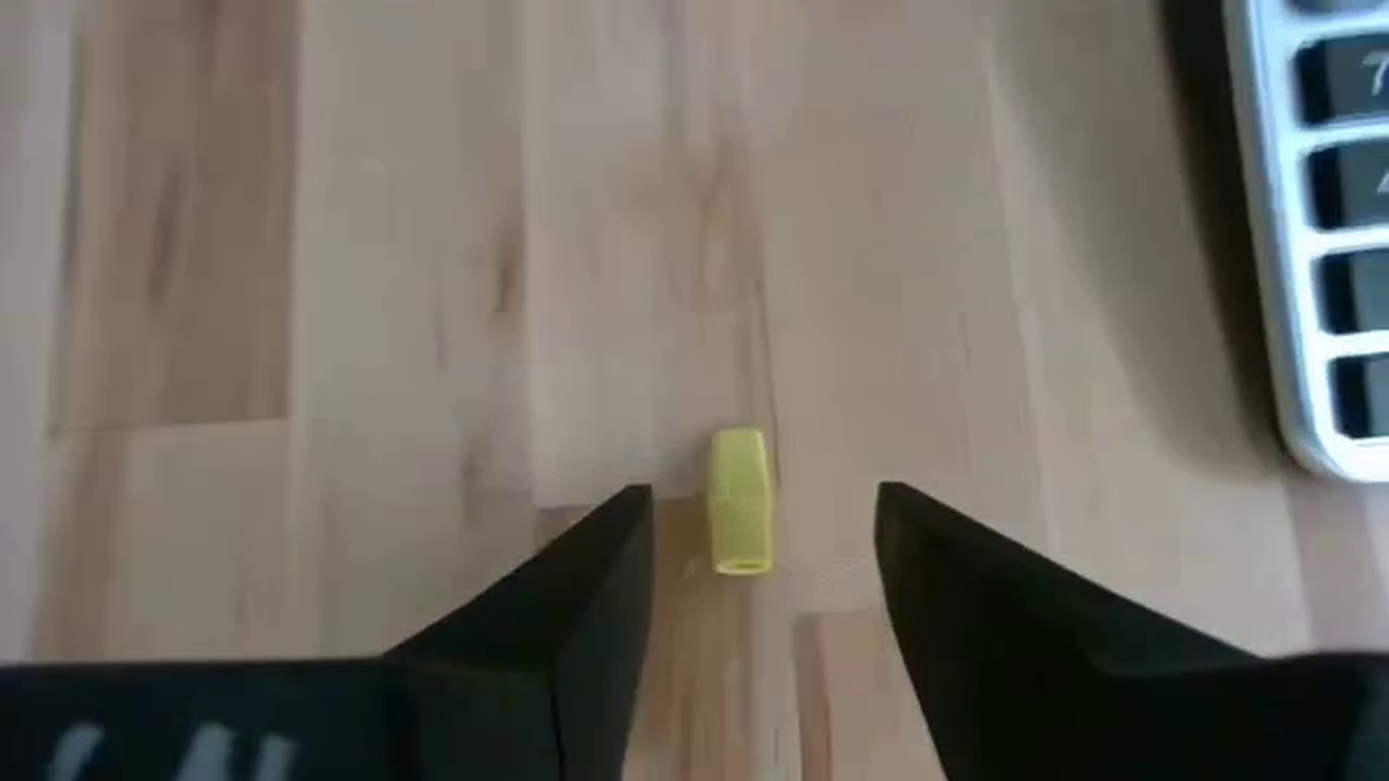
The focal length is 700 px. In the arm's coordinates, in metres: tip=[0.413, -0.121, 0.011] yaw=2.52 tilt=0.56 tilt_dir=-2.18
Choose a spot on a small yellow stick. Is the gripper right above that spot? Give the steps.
Small yellow stick: at (738, 502)
Going straight down, the gripper lands at: (771, 513)
Gap right in the image ≈ -0.006 m
Gap up in the image ≈ 0.002 m
Image right, in the arm's axes = (cos(yaw), sin(yaw)) = (cos(2.52), sin(2.52)) = (-0.813, 0.582)
Image up, in the arm's axes = (-sin(yaw), cos(yaw)) = (-0.582, -0.813)
Move = gap right × image right + gap up × image up = -0.006 × (-0.813, 0.582) + 0.002 × (-0.582, -0.813) = (0.004, -0.005) m
New position = tip + move = (0.413, -0.121) + (0.004, -0.005) = (0.417, -0.126) m
Distance to move = √(0.004² + (-0.005)²) = 0.006 m
Lined up (within 0.02 m)? 0.006 < 0.02, so yes
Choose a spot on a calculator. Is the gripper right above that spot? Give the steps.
Calculator: at (1327, 239)
Going straight down, the gripper lands at: (771, 513)
Gap right in the image ≈ 0.091 m
Gap up in the image ≈ 0.045 m
Image right, in the arm's axes = (cos(yaw), sin(yaw)) = (cos(2.52), sin(2.52)) = (-0.813, 0.582)
Image up, in the arm's axes = (-sin(yaw), cos(yaw)) = (-0.582, -0.813)
Move = gap right × image right + gap up × image up = 0.091 × (-0.813, 0.582) + 0.045 × (-0.582, -0.813) = (-0.100, 0.016) m
New position = tip + move = (0.413, -0.121) + (-0.100, 0.016) = (0.313, -0.105) m
Distance to move = √((-0.100)² + 0.016²) = 0.101 m
Lined up (within 0.02 m)? 0.101 ≥ 0.02, so no
